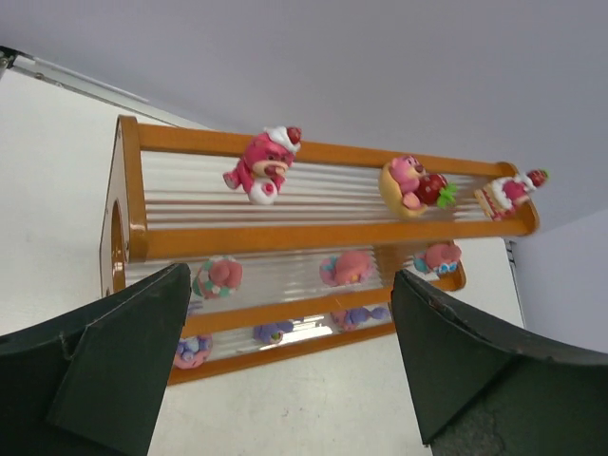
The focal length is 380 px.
Operator: If the arm was aimed at the top tier but stopped at the red-and-white cap at (286, 137), on which side of its target did it miss, left or right?
A: left
B: right
Robot: B
Operator: Seen from the camera, is the motion left or right when the hand shifts sideways from where the top tier is to where the red-and-white cap at (286, 137) is?
A: right
B: left
Robot: A
Operator: In a camera frame with z pointing forward, is the z-offset from the purple toy at (271, 332) to the top tier positive or negative?
A: positive
B: negative
Robot: B
Operator: If I tell someone to run a cable straight from the camera to one object, which needs less cable, the pink toy at (269, 156) or the purple toy at (271, 332)?
A: the purple toy
B: the pink toy
Robot: B
Operator: In a y-up frame laid over the photo, is the y component of the offset vector from the top tier toward the red-and-white cap at (286, 137) positive or negative?
A: negative
B: positive
Robot: B
